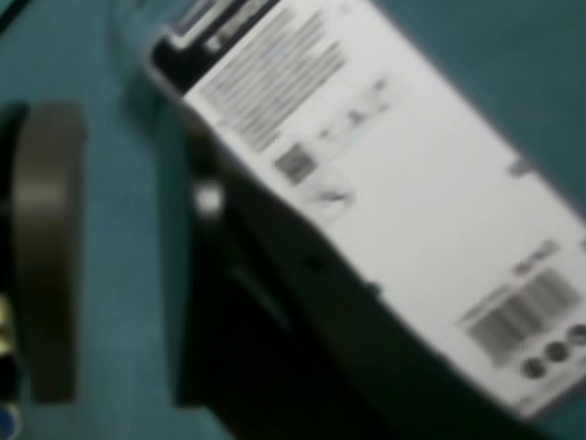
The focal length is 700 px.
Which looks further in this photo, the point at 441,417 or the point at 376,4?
the point at 376,4

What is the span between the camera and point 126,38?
0.574ft

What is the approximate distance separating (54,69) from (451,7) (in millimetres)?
101

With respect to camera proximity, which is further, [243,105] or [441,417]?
[243,105]

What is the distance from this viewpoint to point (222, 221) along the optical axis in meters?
0.089

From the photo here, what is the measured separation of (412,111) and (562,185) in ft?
0.147

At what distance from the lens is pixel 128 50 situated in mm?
179

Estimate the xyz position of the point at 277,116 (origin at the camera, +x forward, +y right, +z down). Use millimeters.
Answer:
(170, -5, -25)

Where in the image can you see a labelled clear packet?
[391, 165]

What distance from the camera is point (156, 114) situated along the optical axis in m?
0.183

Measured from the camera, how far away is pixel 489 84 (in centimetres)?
18.6

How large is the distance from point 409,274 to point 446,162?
28 millimetres

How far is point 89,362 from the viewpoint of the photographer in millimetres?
192

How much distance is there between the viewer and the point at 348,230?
176 mm

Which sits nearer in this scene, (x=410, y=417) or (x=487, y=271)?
(x=410, y=417)

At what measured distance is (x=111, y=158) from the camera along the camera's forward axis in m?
0.184

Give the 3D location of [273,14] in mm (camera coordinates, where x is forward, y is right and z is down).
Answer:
(166, -5, -48)
